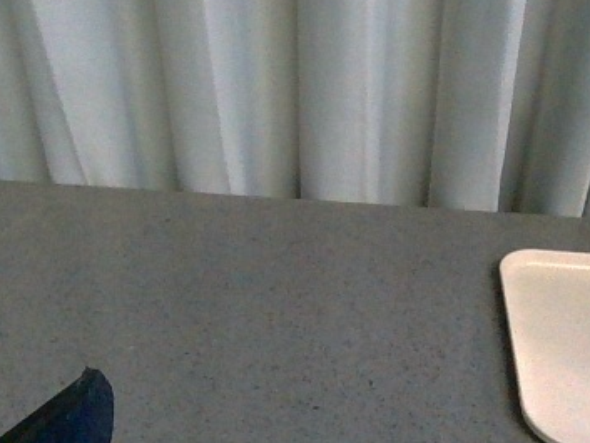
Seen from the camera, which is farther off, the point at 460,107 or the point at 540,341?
The point at 460,107, I'd say.
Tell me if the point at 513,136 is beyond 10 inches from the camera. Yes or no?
Yes.
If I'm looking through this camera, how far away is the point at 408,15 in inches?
Approximately 23.6 inches.
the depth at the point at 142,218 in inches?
Around 26.2 inches.
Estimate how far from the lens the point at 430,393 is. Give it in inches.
Close to 17.1 inches.
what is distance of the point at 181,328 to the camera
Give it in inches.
The camera is 19.7 inches from the point at 181,328.
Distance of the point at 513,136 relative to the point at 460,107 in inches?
They're about 2.9 inches apart.
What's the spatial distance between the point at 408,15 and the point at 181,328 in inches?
Close to 13.3 inches.
